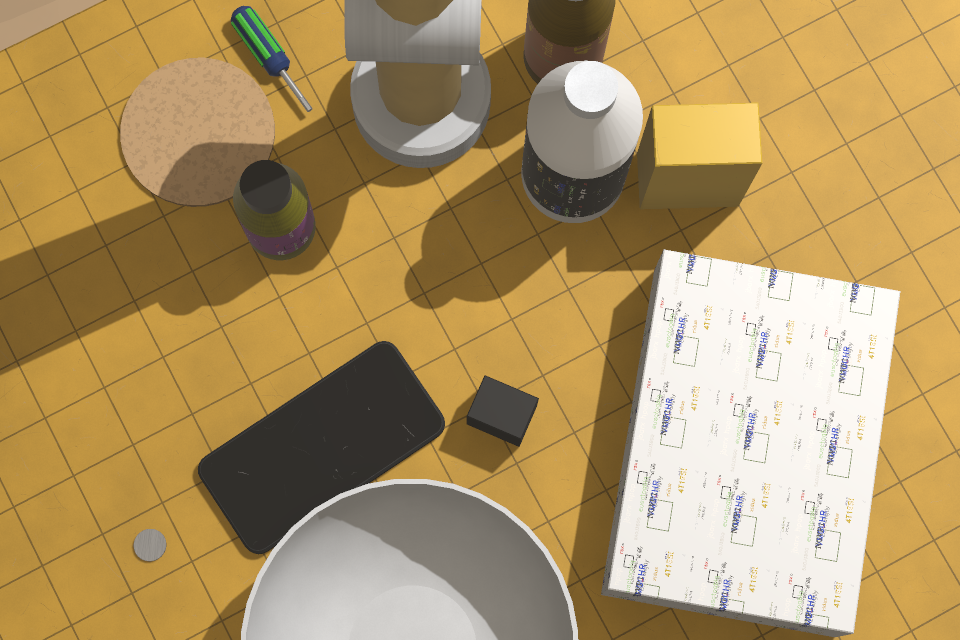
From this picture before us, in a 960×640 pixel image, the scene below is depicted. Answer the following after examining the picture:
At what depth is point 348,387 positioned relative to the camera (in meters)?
1.182

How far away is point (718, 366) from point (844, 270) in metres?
0.130

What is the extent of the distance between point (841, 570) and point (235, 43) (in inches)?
20.24

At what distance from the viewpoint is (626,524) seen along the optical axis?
111.6cm

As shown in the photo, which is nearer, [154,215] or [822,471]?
[822,471]

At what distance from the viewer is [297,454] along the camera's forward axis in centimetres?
117.3

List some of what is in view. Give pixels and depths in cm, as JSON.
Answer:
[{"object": "box", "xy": [752, 444], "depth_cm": 112.7}, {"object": "coaster", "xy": [196, 130], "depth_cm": 121.9}]

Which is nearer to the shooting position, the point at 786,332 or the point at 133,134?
the point at 786,332

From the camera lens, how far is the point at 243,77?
4.025 ft

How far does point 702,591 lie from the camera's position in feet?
3.638

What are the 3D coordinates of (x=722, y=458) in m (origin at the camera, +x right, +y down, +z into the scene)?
(0.145, 0.083, 1.125)

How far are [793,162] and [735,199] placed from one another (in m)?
0.054

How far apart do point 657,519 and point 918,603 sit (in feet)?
0.600

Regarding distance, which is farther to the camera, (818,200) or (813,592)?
(818,200)

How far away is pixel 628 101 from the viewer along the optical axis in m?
1.088

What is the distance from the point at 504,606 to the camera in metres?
1.150

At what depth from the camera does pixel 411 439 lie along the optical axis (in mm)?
1176

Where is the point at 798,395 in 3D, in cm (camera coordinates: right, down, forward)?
(19.2, 4.5, 113.3)
